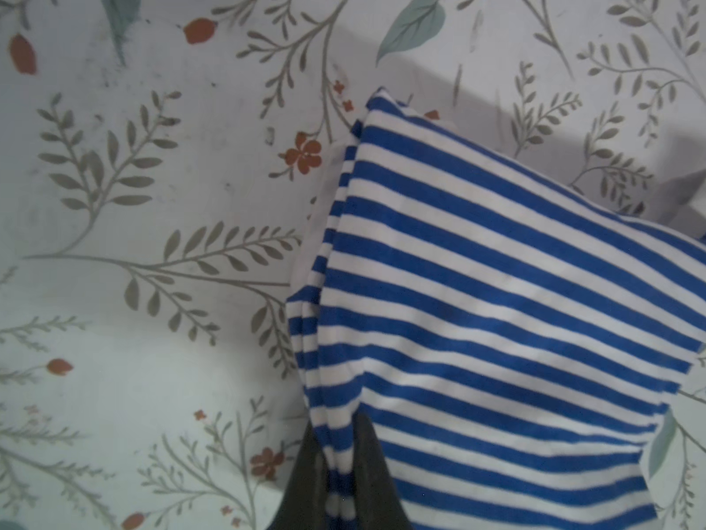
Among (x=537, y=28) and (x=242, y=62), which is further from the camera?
(x=537, y=28)

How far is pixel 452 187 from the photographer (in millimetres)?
109

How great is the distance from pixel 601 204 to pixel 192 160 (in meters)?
0.171

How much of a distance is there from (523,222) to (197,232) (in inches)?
4.71

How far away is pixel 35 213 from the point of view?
8.9 cm

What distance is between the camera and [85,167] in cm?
9.0

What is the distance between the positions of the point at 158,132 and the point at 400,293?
95 mm

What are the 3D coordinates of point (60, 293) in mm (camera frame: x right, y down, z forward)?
(-95, 8, 93)

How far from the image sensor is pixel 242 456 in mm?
114

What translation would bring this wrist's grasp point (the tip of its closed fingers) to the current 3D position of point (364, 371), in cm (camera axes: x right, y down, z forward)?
(0.8, -1.6, 1.0)

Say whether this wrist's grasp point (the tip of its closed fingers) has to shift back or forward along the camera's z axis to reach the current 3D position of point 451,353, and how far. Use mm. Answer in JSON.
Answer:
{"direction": "forward", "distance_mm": 19}

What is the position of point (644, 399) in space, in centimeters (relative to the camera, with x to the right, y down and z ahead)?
(13.3, 5.7, 14.1)

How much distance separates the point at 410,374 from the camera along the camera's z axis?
0.111m

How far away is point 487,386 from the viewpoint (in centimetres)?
11.8

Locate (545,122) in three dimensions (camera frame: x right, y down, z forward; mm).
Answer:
(81, -56, 127)

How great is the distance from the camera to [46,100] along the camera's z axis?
0.086 m

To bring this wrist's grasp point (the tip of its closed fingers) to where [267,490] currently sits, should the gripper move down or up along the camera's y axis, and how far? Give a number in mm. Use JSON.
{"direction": "down", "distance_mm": 35}

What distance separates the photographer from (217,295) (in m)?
0.104

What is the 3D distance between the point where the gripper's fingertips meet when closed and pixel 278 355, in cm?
3.5

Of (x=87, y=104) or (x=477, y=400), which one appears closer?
(x=87, y=104)

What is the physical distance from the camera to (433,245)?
0.358 ft

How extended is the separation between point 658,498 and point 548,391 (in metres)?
0.131

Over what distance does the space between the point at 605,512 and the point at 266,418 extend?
0.157 metres

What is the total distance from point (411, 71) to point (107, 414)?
15.9cm
